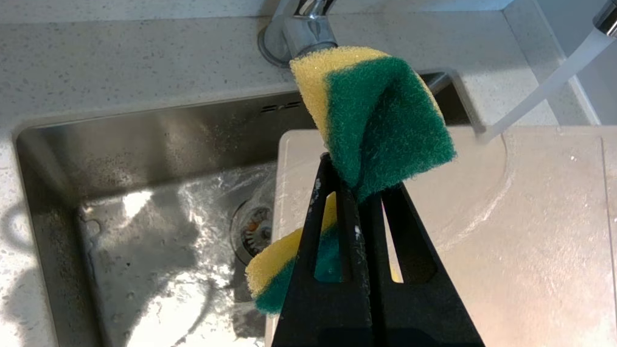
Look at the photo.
Input: Who is nearer to the camera, the spot at (182,30) or the spot at (574,115)?
Output: the spot at (182,30)
Input: Who is nearer to the camera, the spot at (145,103) or the spot at (425,60)?
Output: the spot at (145,103)
Input: Checking: how far is the spot at (569,111) from my camera right now?
Output: 61.4 cm
Input: is the spot at (349,30) further away than 120 cm from cam
(yes/no)
Output: no
